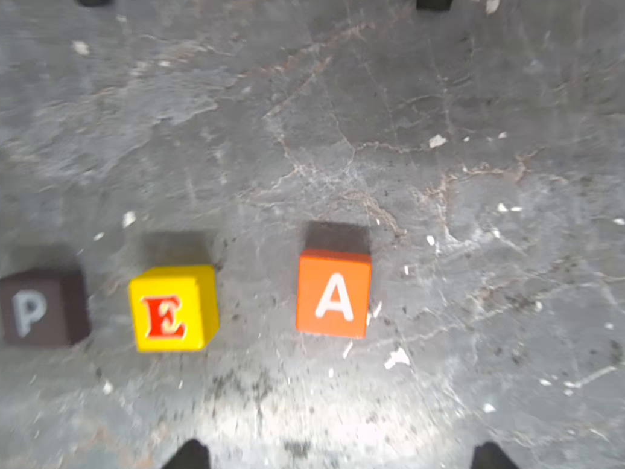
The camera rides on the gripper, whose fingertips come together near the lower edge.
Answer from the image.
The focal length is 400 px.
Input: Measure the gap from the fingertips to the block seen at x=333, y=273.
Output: around 7.6 cm
